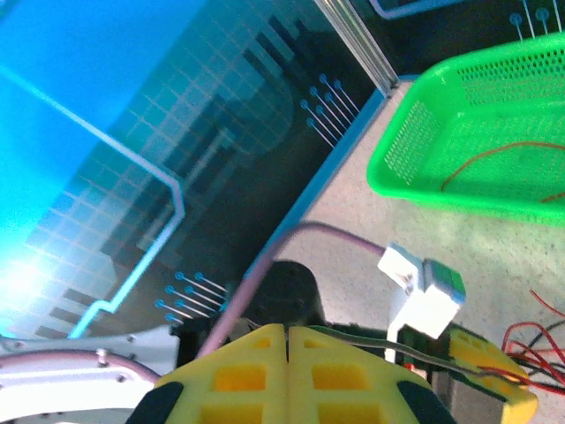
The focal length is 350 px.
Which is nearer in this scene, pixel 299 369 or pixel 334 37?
pixel 299 369

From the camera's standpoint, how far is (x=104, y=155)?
2.001ft

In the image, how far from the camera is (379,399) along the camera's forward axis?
0.058m

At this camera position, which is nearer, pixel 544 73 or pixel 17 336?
pixel 544 73

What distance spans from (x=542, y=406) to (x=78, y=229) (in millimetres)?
712

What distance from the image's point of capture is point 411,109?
1.891 ft

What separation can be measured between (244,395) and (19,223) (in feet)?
2.233

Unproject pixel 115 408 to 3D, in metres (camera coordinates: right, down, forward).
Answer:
(-0.146, 0.167, 0.297)

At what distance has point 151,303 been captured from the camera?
730 mm

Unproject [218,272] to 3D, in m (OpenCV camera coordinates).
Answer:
(-0.149, 0.129, 0.788)

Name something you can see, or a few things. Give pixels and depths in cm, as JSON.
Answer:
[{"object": "green basket", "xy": [424, 132], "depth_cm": 59.3}]

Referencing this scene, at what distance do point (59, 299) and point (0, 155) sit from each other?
272 millimetres

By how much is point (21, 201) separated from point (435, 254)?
669 mm

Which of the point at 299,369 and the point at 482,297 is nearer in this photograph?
the point at 299,369

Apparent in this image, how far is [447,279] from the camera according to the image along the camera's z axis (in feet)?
0.786

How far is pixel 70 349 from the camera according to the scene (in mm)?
292

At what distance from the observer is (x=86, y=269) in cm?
65.0

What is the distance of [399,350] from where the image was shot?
24.7 centimetres
